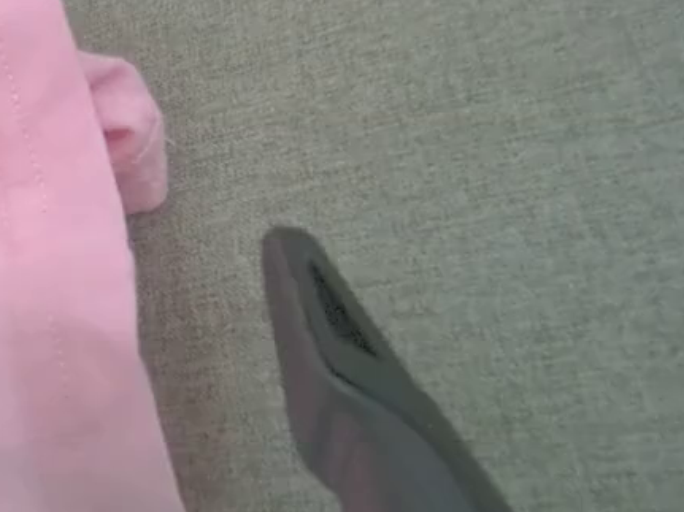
Operator: Say the depth of pixel (218, 35). (Unit: m) A rough figure will do.
Robot: Seen from the camera, pixel (218, 35) lies at a depth of 0.17 m.
Operator: How far back from the lens is pixel (302, 59) in m? A rough figure will do.
Robot: As far as I can tell, pixel (302, 59) is 0.16 m from the camera.
Operator: In this picture, how far from the camera is pixel (470, 308) in m? A rough figure will do.
Robot: In camera coordinates, pixel (470, 308) has a depth of 0.14 m.
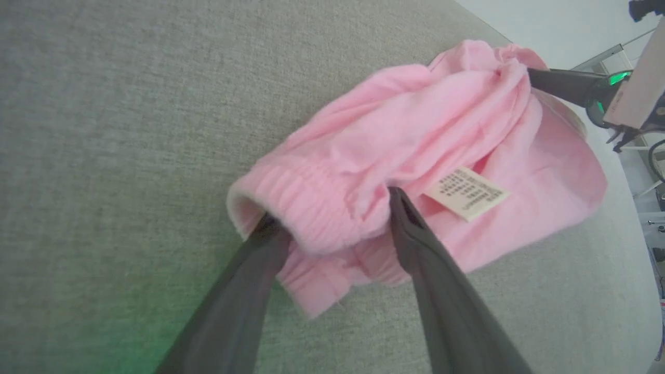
Operator: Say the depth of pixel (344, 66). (Unit: m) A rough figure will do.
Robot: Seen from the camera, pixel (344, 66) lies at a depth of 0.14 m.
Operator: How far back from the lens is pixel (107, 184) in m? A rough figure will do.
Robot: As far as I can tell, pixel (107, 184) is 0.08 m from the camera.
Operator: In this picture, how far from the camera is pixel (186, 211) in m? A rough figure will do.
Robot: In camera coordinates, pixel (186, 211) has a depth of 0.09 m.
